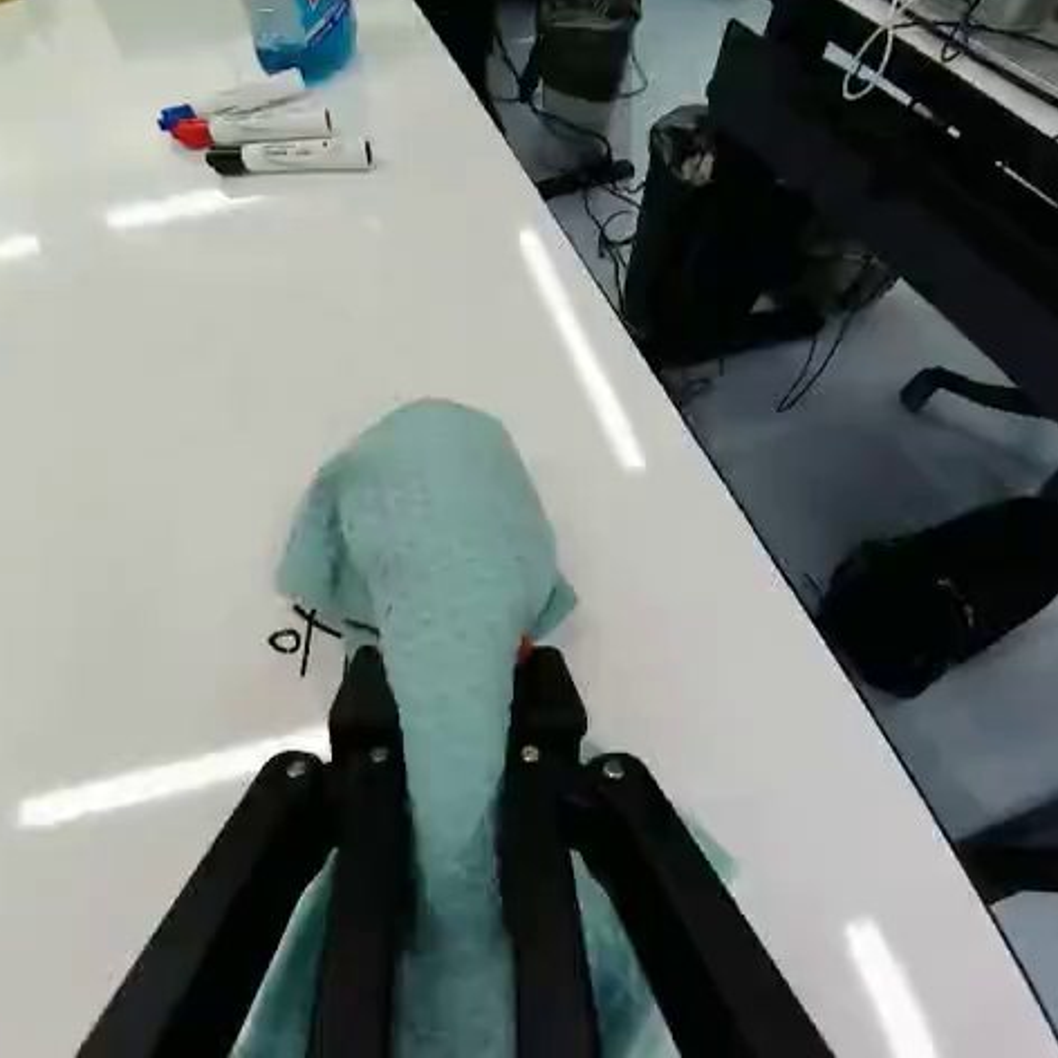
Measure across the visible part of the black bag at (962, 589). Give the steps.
Actual size ≈ 19.3 cm
Edge pixels: (924, 532), (996, 640)
Apparent size = sqrt((996 - 924)^2 + (640 - 532)^2) = 130 px
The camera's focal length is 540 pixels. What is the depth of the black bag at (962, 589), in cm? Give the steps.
Distance = focal length * actual size / apparent size = 540 * 19.3 / 130 = 80.2 cm
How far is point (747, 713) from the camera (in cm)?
20.2
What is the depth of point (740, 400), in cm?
125.5
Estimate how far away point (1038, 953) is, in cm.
73.3
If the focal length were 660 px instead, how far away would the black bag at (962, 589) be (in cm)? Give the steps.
Distance = focal length * actual size / apparent size = 660 * 19.3 / 130 = 98.0 cm
